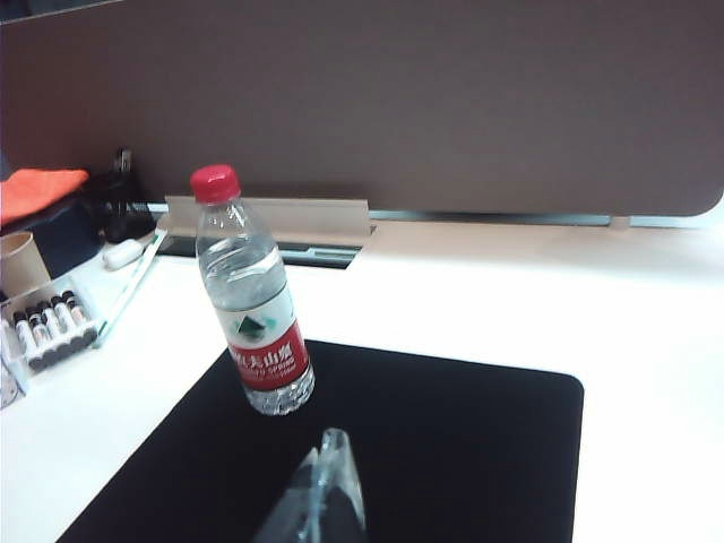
Question: How far back from the lens is the bottle @ (250, 301) in inches? Digits only.
Answer: 15.7

Question: Depth of the spot at (463, 217) from the viewer in inches? Digits only.
Answer: 28.9

Question: Estimate the distance between the camera and the spot at (373, 293). Give it in inches. Digits only.
Answer: 24.1

Question: From this vantage point, how far off is the spot at (451, 456) in inches? Digits only.
Answer: 15.8

Question: Give me the depth of the spot at (585, 493). Give it in inches. Digits only.
Answer: 14.2

Question: Could you estimate how far the spot at (162, 433) is from the camera in inches? Digits only.
Answer: 18.6

Question: What's the straight distance from the spot at (162, 433) over to the bottle @ (250, 301) in inches? Digits only.
Answer: 6.9

